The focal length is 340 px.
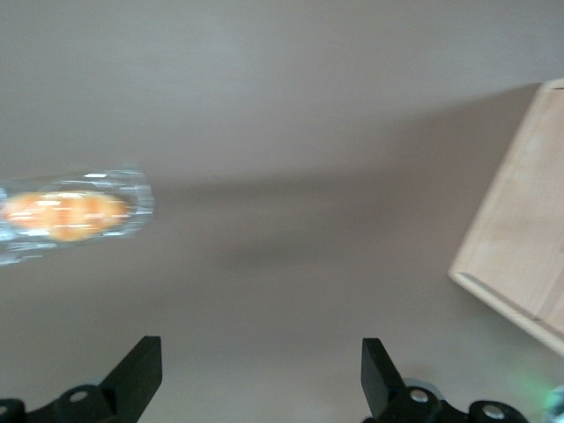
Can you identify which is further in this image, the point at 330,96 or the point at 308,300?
the point at 308,300

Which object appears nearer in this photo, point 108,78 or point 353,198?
point 108,78

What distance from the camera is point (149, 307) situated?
48.3cm

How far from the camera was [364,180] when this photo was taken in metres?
0.503

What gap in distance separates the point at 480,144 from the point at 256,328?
446mm

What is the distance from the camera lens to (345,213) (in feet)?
1.678

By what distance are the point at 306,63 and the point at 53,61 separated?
11.68 inches

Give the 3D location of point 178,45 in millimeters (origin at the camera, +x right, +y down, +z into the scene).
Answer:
(-127, -204, 406)

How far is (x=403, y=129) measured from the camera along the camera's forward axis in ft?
1.618

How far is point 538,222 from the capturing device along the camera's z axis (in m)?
0.469

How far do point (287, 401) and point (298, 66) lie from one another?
0.526 metres

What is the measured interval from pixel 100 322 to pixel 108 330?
16mm

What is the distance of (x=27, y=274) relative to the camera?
43.8 centimetres

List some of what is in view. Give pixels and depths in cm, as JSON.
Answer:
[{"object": "box", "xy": [520, 239], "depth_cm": 48.8}]

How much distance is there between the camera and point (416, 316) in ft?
1.933

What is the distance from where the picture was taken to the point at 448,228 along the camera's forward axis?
1.818 feet

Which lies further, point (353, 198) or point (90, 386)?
point (353, 198)

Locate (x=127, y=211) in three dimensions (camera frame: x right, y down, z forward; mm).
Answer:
(-203, -7, 439)
